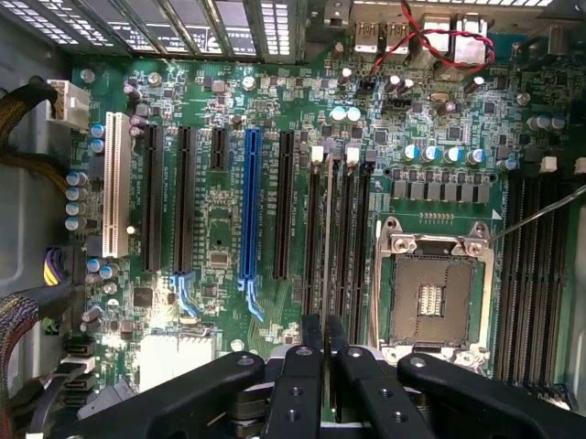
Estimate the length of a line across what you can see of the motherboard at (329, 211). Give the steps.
Actual size ≈ 26.9 cm
Opposite edges: (69, 222), (506, 205)
Size in the image = sqrt((506 - 69)^2 + (222 - 205)^2) = 437 px
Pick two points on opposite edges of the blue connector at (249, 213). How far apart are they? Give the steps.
Actual size ≈ 10.7 cm
Opposite edges: (249, 129), (251, 312)
Size in the image = sqrt((251 - 249)^2 + (312 - 129)^2) = 183 px
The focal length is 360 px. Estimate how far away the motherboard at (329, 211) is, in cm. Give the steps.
Distance = focal length * actual size / size in the image = 360 * 26.9 / 437 = 22.2 cm
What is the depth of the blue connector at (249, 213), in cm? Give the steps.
Distance = focal length * actual size / size in the image = 360 * 10.7 / 183 = 21.0 cm
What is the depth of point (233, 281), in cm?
22.6
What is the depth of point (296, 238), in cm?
22.4
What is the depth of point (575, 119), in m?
0.222
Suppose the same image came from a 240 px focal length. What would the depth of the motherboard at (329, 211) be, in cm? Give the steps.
Distance = focal length * actual size / size in the image = 240 * 26.9 / 437 = 14.8 cm
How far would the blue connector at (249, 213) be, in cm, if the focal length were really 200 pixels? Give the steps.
Distance = focal length * actual size / size in the image = 200 * 10.7 / 183 = 11.7 cm
